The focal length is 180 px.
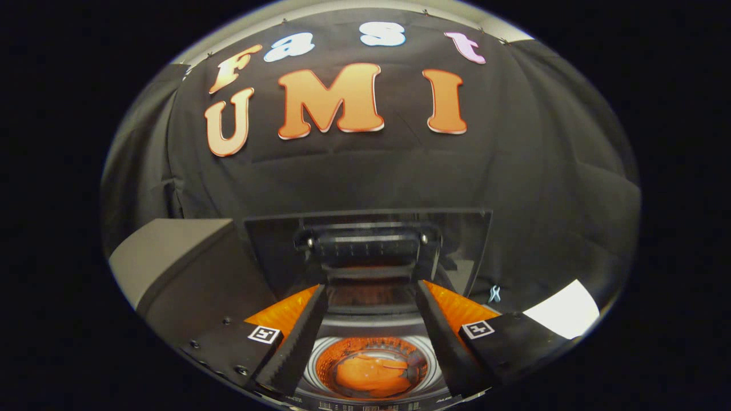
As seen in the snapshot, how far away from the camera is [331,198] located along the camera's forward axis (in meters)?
0.679

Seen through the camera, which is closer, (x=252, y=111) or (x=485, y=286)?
(x=252, y=111)

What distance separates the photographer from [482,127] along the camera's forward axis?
1.878ft

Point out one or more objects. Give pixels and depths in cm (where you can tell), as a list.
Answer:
- black cloth wall (548, 171)
- black handle block (368, 248)
- washing machine (370, 327)
- orange clothes (365, 377)
- small pale clip (494, 294): 99.1 cm
- grey box-like block (165, 250)

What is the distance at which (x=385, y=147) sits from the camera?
0.610 m

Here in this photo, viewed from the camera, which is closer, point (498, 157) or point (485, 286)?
point (498, 157)

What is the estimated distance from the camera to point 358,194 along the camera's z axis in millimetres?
677

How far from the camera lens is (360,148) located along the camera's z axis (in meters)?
0.608

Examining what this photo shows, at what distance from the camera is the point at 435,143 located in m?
0.605

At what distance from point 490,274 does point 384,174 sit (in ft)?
3.219

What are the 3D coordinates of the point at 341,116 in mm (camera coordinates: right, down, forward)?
(-102, -368, 556)

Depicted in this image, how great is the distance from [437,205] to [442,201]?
30mm

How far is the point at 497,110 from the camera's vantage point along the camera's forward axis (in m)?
0.534

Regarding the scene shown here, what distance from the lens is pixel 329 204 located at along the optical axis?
689 millimetres

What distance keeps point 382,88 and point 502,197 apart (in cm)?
74.4

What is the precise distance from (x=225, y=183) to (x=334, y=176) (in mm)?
529

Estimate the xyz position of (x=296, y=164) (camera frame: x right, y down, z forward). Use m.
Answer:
(-0.274, -0.185, 0.620)

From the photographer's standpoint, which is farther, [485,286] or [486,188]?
[485,286]
